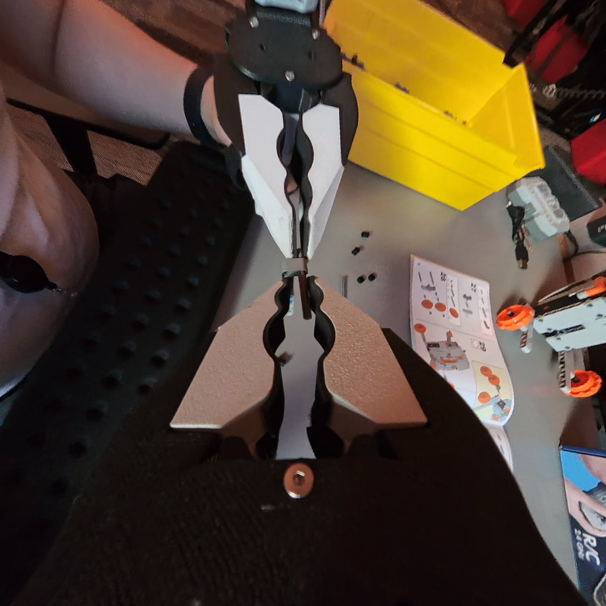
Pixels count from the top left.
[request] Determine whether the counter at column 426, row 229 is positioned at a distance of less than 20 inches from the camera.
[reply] yes
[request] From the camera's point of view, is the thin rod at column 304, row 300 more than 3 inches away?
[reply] yes
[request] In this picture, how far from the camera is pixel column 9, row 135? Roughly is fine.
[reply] About 8 inches.
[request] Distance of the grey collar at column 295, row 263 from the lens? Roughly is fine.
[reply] Looks like 6 inches.
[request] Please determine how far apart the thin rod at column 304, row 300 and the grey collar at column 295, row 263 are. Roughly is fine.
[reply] It's about 1 inch.
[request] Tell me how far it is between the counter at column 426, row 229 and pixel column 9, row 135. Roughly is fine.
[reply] The distance is about 17 inches.
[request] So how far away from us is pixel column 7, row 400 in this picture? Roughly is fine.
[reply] Maybe 10 inches.
